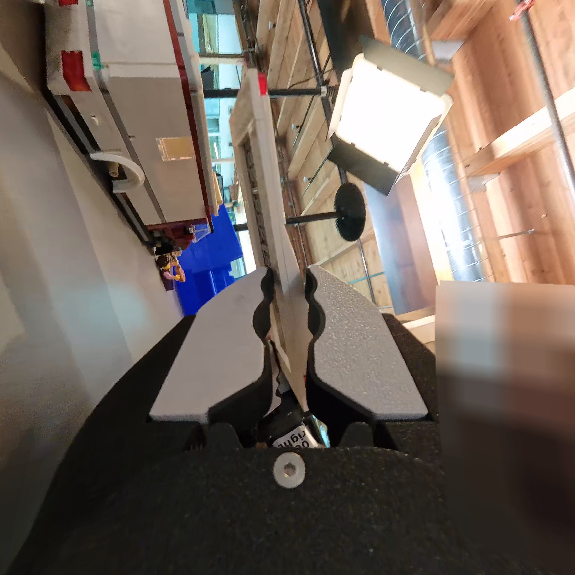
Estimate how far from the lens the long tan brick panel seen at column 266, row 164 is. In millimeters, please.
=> 116 mm from the camera.
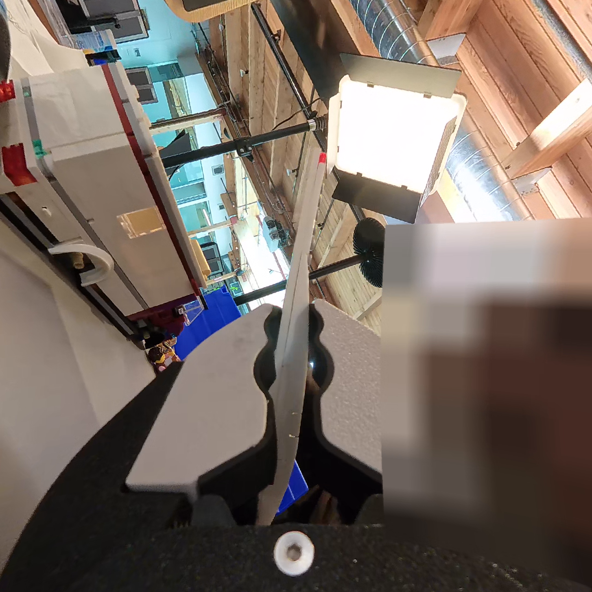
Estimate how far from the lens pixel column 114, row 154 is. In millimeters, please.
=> 144 mm from the camera.
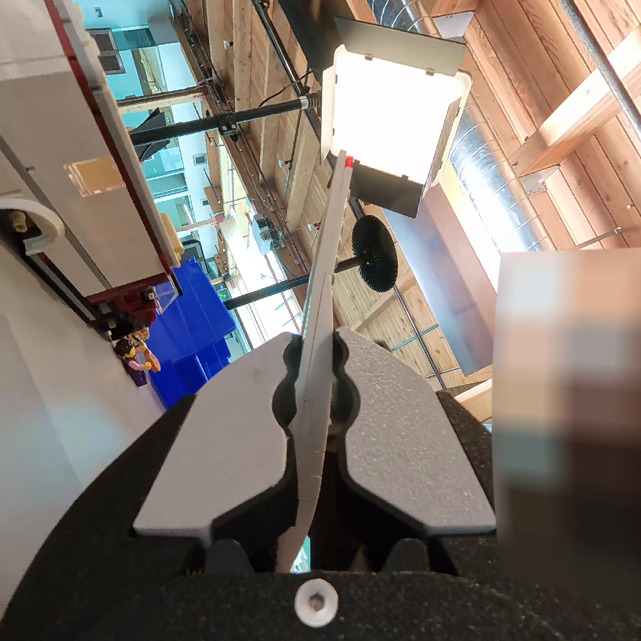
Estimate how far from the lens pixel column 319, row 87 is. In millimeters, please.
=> 4676 mm from the camera.
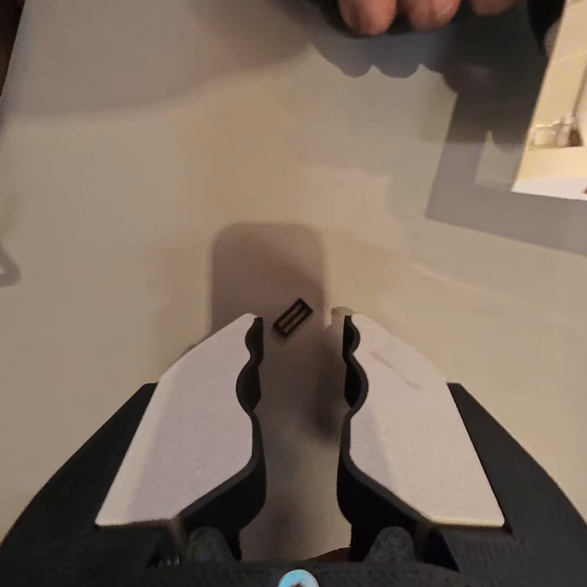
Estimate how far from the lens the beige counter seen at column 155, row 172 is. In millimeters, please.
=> 166 mm from the camera.
